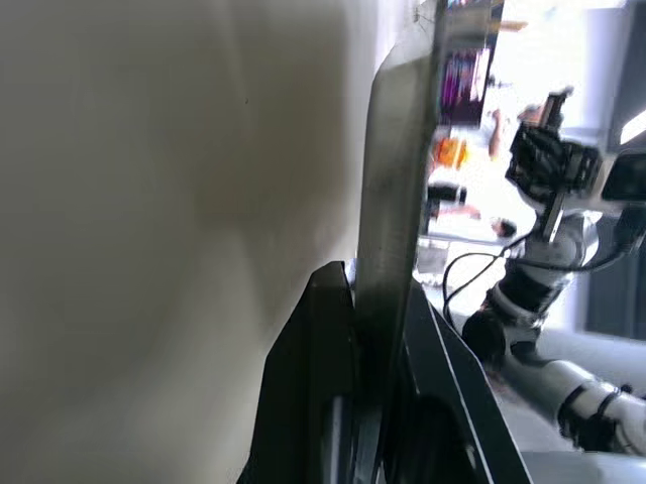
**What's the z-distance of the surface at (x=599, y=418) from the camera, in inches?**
14.8 in

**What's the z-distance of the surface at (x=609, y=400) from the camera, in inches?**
15.0 in

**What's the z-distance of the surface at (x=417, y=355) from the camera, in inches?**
2.5 in

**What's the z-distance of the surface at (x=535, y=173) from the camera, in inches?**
13.0 in

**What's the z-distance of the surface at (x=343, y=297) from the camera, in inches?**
3.0 in

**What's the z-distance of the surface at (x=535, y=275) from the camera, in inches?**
16.5 in

